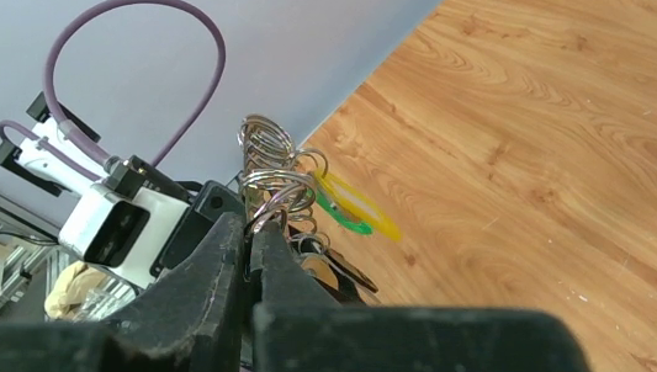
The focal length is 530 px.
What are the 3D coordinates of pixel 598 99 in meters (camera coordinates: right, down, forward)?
(0.311, -0.102, 0.644)

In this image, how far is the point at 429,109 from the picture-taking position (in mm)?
801

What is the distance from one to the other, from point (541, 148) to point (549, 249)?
0.435ft

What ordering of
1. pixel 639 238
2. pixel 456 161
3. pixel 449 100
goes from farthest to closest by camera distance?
1. pixel 449 100
2. pixel 456 161
3. pixel 639 238

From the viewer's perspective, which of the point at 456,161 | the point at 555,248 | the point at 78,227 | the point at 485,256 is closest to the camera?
the point at 78,227

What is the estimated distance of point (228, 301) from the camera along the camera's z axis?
0.091m

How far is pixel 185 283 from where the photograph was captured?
0.092m

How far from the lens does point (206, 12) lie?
0.822 metres

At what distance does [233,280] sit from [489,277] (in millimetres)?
547

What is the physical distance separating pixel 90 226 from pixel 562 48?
64.0 centimetres

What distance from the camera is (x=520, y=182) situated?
64.5 centimetres

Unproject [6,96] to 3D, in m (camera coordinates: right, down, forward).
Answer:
(-0.495, -0.137, 0.757)

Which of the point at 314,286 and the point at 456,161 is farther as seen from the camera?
the point at 456,161

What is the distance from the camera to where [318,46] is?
36.68 inches

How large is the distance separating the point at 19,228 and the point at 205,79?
1.320ft

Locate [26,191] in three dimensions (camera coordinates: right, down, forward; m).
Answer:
(-0.508, 0.010, 0.838)

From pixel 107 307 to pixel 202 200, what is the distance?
0.816m

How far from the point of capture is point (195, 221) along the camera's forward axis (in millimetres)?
321

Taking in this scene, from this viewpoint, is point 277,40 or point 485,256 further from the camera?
point 277,40

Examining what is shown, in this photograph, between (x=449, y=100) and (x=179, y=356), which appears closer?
(x=179, y=356)

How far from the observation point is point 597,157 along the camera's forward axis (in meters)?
0.607

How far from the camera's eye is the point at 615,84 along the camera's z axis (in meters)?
0.640

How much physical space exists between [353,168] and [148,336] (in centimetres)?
76.5
